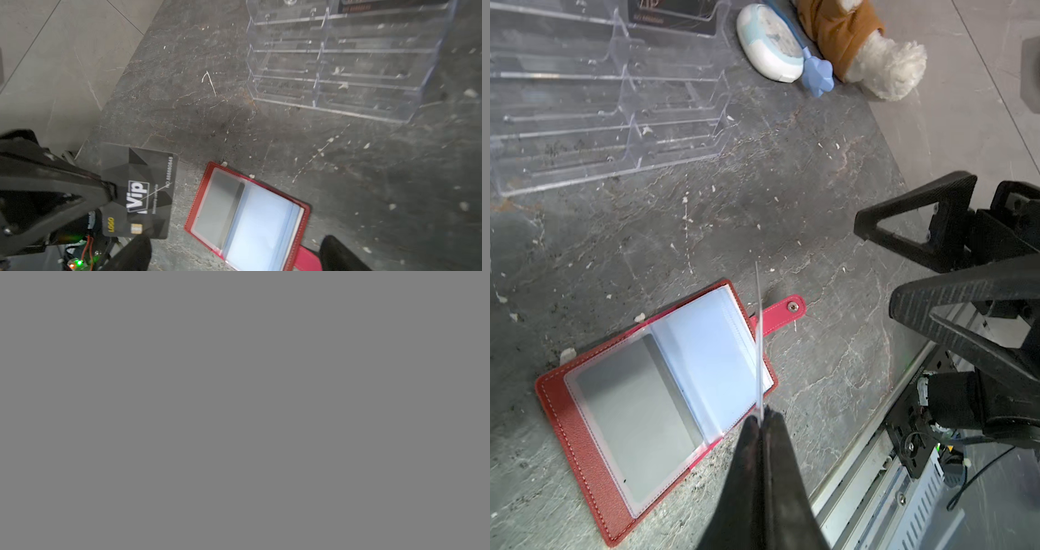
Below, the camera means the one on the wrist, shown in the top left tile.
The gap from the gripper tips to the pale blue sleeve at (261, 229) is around 151 mm.
